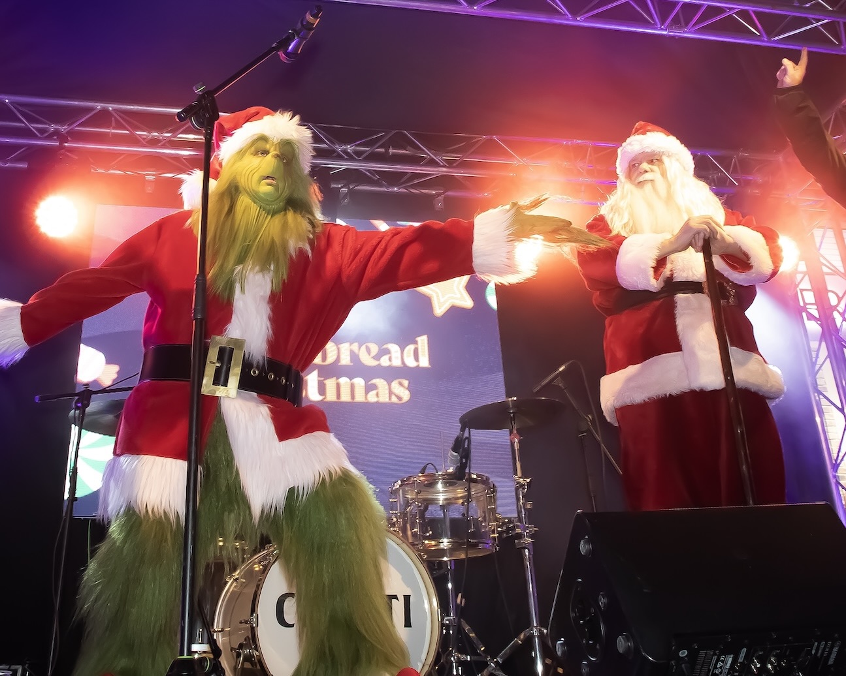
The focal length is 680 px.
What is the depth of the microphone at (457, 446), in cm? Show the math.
Edges: (461, 427), (447, 471)
Real size across the line of sight: about 25.8 cm
Apparent size = sqrt((461 - 447)^2 + (471 - 427)^2) = 46 px
Distance from the camera = focal length * real size / apparent size = 680 * 25.8 / 46 = 381.4 cm
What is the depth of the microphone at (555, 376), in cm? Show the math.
Edges: (534, 393), (576, 361)
Real size across the line of sight: about 32.2 cm
Apparent size = sqrt((576 - 534)^2 + (393 - 361)^2) = 53 px
Distance from the camera = focal length * real size / apparent size = 680 * 32.2 / 53 = 413.1 cm
